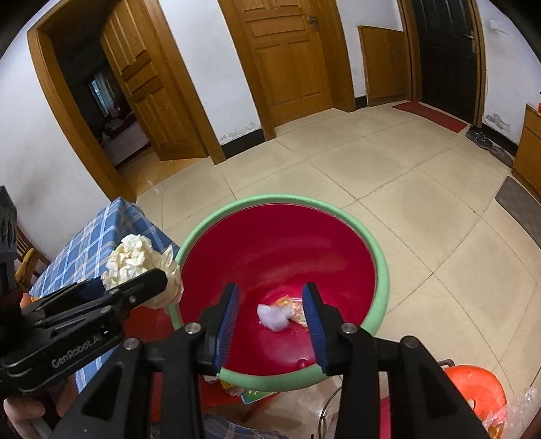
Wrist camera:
Question: Please determine how far apart the spot at column 404, row 334 and the spot at column 331, row 190 are. Measure in m. Just the number.
Answer: 0.765

Question: Please compute the straight-line distance between the spot at column 249, row 51 and the spot at column 238, row 94. Measure in m. Just the number.
Answer: 0.355

Question: Report the depth value at the spot at column 104, row 141. Measure in m. Just the number.
Answer: 2.678

